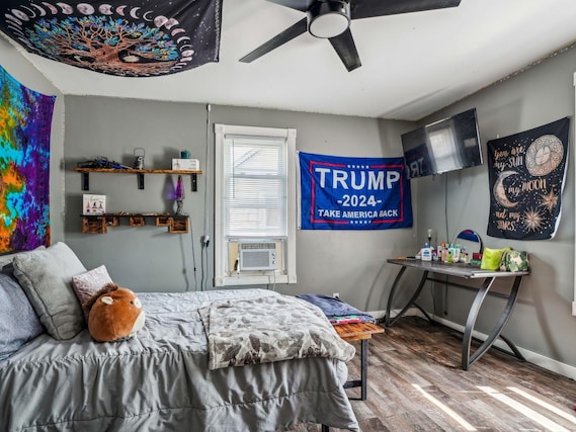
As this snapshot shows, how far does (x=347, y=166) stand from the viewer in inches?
150

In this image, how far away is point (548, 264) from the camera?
2.62 meters

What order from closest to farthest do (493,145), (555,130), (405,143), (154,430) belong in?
(154,430) → (555,130) → (493,145) → (405,143)

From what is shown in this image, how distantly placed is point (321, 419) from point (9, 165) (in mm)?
2526

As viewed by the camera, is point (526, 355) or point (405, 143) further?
point (405, 143)

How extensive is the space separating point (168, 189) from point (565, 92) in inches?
138

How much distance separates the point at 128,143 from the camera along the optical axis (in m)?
3.21

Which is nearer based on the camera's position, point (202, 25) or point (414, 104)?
point (202, 25)

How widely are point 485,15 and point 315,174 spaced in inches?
79.7

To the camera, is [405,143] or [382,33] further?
[405,143]

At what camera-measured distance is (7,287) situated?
4.84 ft

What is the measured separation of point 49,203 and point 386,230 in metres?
3.53

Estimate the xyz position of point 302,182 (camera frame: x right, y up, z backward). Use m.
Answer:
(0.16, 0.38, -3.63)

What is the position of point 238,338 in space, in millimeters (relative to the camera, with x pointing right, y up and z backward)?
(-251, -615, -1594)

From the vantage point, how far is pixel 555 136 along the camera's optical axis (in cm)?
254

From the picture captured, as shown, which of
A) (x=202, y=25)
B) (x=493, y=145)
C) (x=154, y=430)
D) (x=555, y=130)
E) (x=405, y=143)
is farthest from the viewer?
(x=405, y=143)

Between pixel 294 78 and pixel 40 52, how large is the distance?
6.21 ft

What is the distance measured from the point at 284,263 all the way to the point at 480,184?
2135mm

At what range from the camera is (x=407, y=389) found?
228 cm

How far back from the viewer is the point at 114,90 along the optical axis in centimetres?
302

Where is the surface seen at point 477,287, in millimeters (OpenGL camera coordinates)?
(1881, -716, -3261)

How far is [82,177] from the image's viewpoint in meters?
3.09

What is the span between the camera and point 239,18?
79.8 inches
